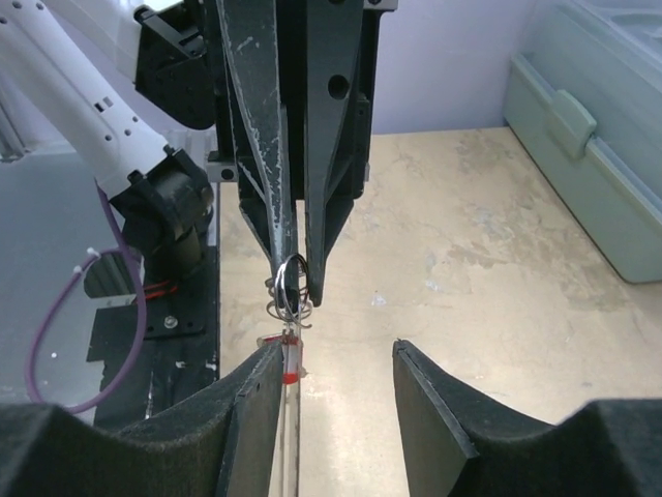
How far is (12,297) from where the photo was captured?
50.5 cm

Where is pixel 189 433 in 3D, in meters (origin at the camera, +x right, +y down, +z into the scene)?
(-0.021, 0.028, 0.067)

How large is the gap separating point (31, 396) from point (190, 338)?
15.0 cm

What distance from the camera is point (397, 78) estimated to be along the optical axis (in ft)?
2.368

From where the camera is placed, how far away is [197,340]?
47.6 centimetres

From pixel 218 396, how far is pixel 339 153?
0.133 m

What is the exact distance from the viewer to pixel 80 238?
56.7 cm

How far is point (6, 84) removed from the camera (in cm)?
63.2

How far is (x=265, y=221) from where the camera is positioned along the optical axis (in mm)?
199

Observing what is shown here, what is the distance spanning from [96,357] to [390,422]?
299 millimetres

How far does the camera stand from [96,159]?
408mm

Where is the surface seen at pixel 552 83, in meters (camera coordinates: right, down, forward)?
(0.322, -0.239, 0.641)

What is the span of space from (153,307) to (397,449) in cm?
29.6

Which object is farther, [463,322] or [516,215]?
[516,215]

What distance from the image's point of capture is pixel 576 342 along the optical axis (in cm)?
48.4

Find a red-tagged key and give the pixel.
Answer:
[289,360]

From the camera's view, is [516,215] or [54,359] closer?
[54,359]

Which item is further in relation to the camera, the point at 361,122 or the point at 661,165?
the point at 661,165
